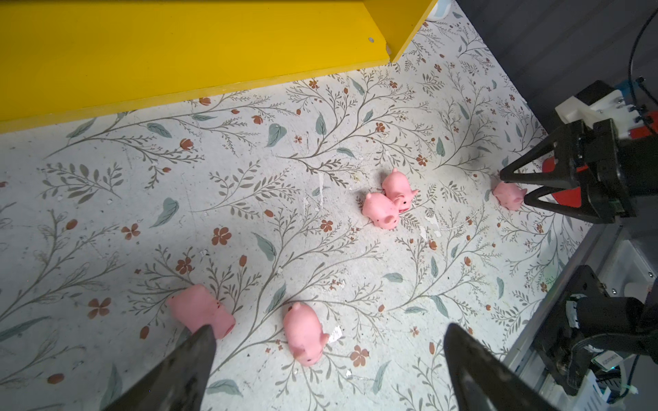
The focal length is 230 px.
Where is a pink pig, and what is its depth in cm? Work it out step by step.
Location: (302, 327)
Edge pixels: (288, 343), (320, 323)
Apparent size = √((320 - 288)² + (343 - 323)²) = 38 px
True size ≈ 3.0 cm
Distance = focal length · true size / apparent size = 230 · 3.0 / 38 = 18.2 cm
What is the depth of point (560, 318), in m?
0.320
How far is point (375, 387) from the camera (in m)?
0.219
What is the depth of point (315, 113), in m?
0.295
